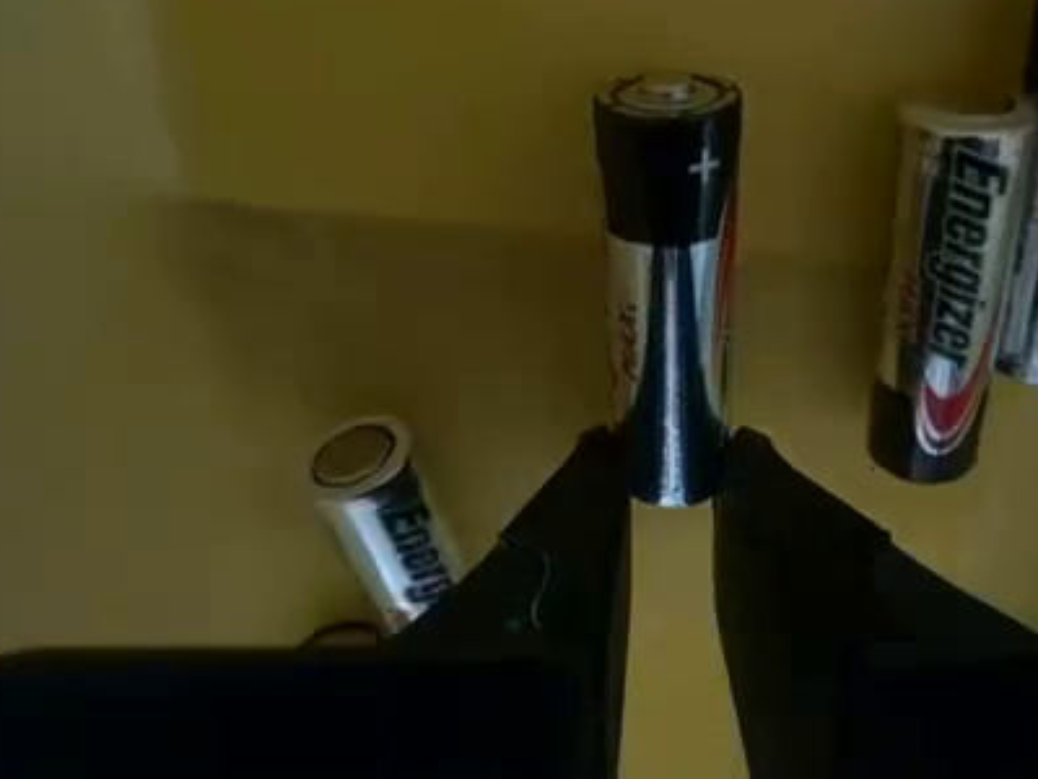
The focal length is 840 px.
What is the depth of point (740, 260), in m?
0.100
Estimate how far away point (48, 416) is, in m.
0.094
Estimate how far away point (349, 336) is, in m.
0.096
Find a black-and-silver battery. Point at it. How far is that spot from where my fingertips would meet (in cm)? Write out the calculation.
Where the fingertips would meet: pixel (672, 460), depth ≈ 10.9 cm
Black-and-silver battery: pixel (367, 481), depth ≈ 9.8 cm
Ahead = object depth - fingertip depth = 9.8 - 10.9 = -1.1 cm
Right of the fingertips ≈ -3.7 cm
Down from the fingertips ≈ 0.1 cm
Straight-line distance = √(ahead² + right² + down²) = √((-1.1)² + (-3.7)² + 0.1²) = 3.9 cm
